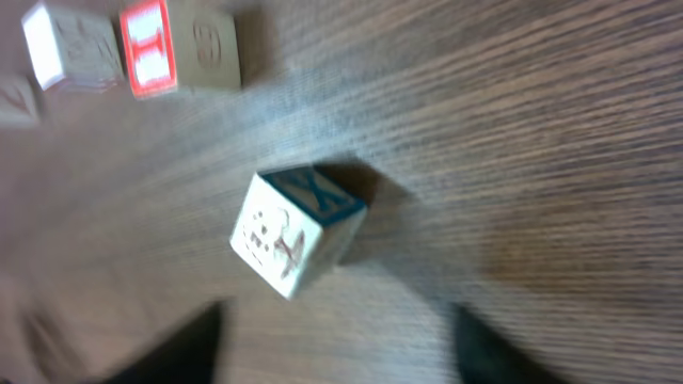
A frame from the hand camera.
Tell me whether the jaws would still fall short of the cream cube located at 17,97 once pushed 260 mm along their axis.
[A] No
[B] Yes
A
In the approach direction, what's the distance between the fingertips and the cat cube located at 69,33?
[A] 111 mm
[B] 53 mm
A
Is the cat cube located at 69,33 sitting left or right of the fingertips?
[A] right
[B] left
B
Quick one: in the hand's frame, is the cream cube located at 17,97 up or down from the tool line, and how far?
[A] up: 29 mm
[B] down: 29 mm
A
Which way must you shift to be aligned with the cream cube located at 17,97: left or right?
[A] left
[B] right
A
